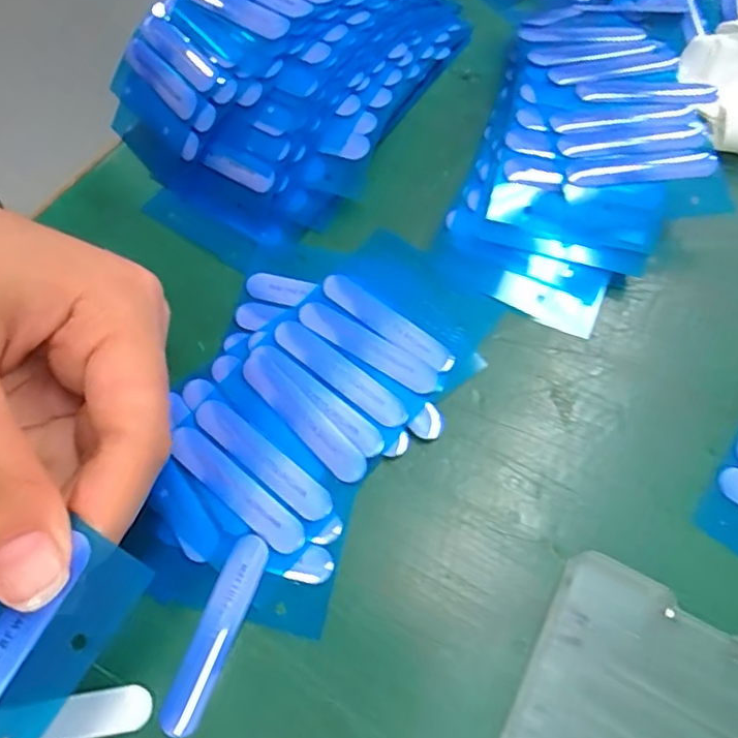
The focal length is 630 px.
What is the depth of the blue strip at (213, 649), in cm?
16.9
